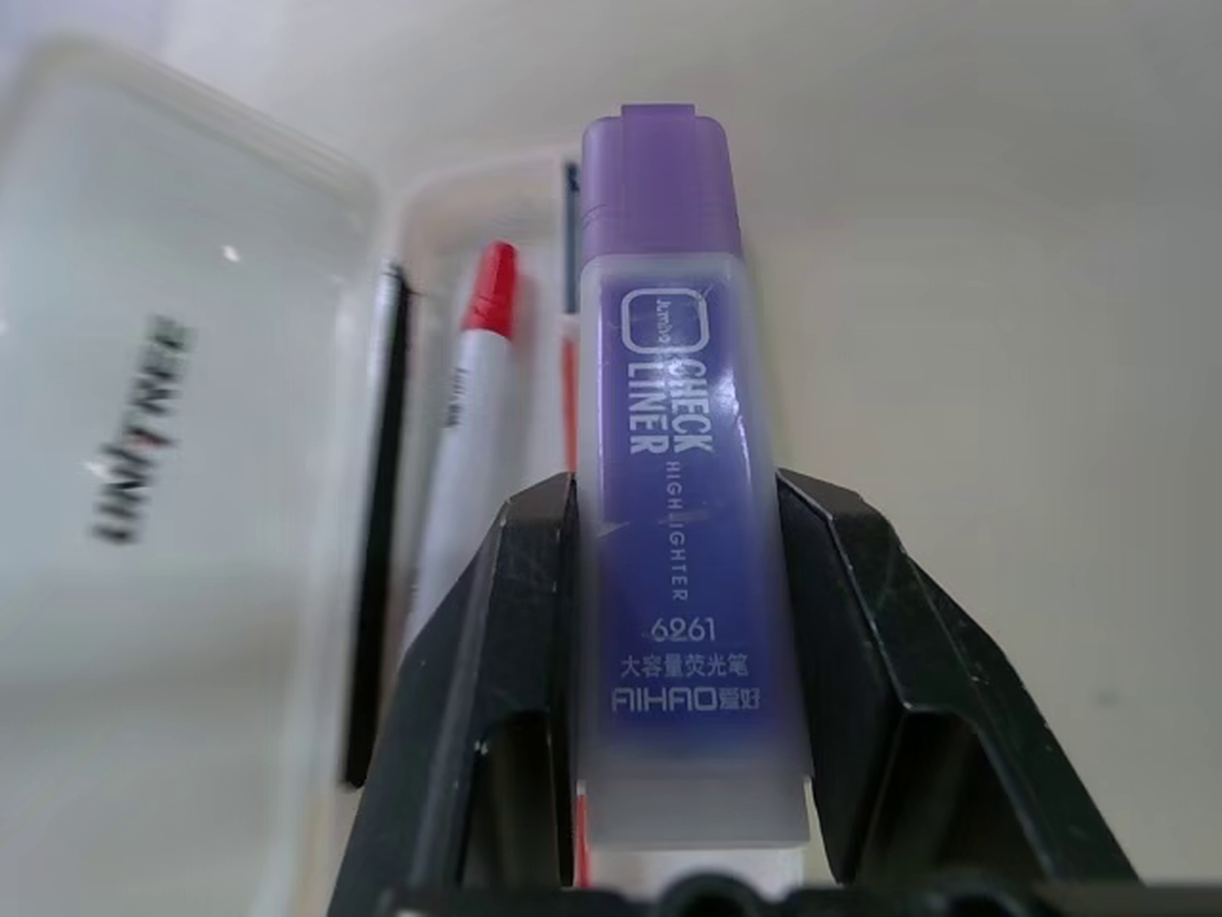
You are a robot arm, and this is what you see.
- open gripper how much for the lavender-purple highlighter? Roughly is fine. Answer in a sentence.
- The lavender-purple highlighter is approximately 23 mm in width.
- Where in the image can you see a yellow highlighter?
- This image doesn't seem to have a yellow highlighter in it.
